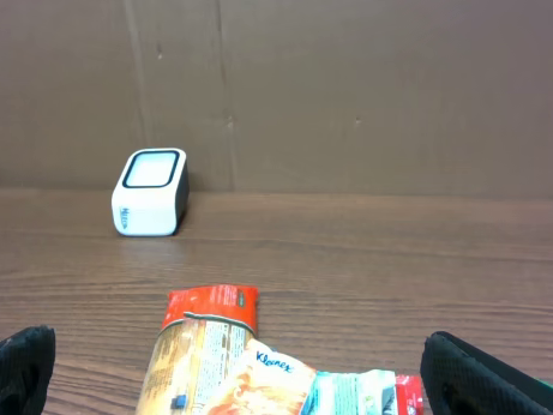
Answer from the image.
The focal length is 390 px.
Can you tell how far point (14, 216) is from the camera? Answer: ~0.597 metres
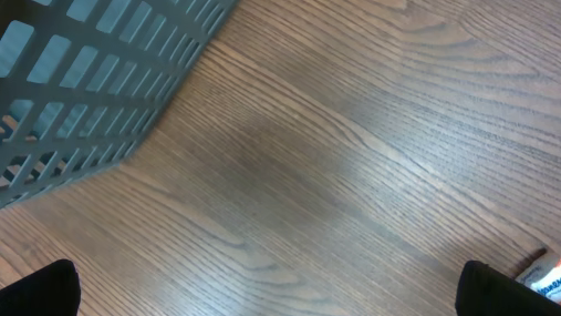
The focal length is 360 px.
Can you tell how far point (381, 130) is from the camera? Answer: ~0.351 metres
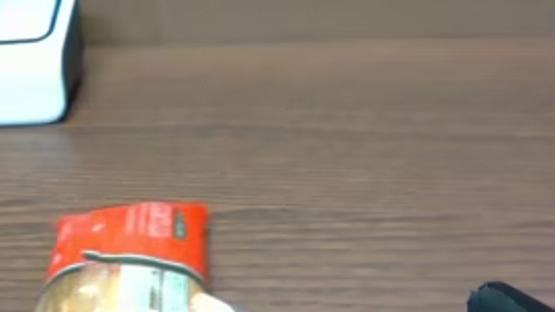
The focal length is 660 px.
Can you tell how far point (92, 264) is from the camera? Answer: ~0.324 metres
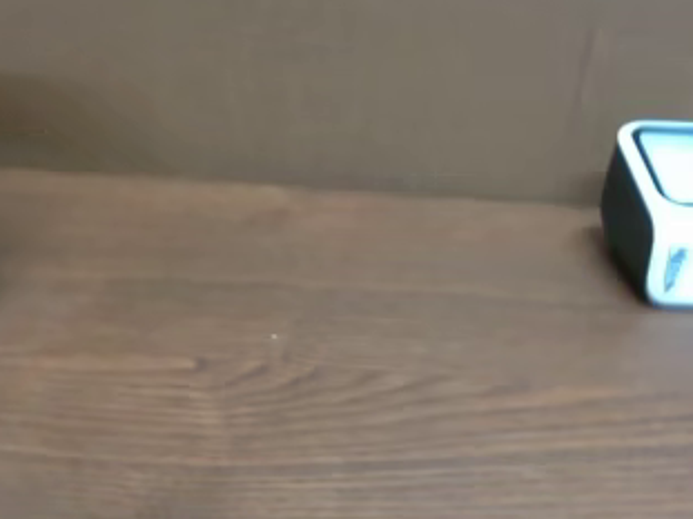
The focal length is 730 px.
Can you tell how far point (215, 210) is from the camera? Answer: ~0.572 metres
